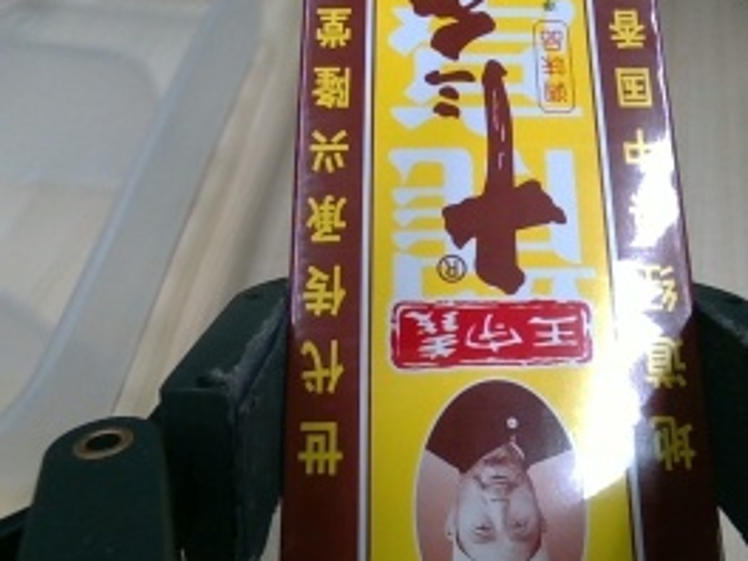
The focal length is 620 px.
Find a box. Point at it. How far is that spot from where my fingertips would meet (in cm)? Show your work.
Where the fingertips would meet: at (483, 324), depth ≈ 11.4 cm
Box: at (500, 485), depth ≈ 7.9 cm
Forward = object depth - fingertip depth = 7.9 - 11.4 = -3.5 cm
Right of the fingertips ≈ -0.1 cm
Down from the fingertips ≈ 1.8 cm
Straight-line distance = sqrt(forward^2 + right^2 + down^2) = sqrt((-3.5)^2 + (-0.1)^2 + 1.8^2) = 3.9 cm
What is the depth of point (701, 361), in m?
0.084
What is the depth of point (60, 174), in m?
0.231
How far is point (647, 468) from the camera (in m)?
0.080
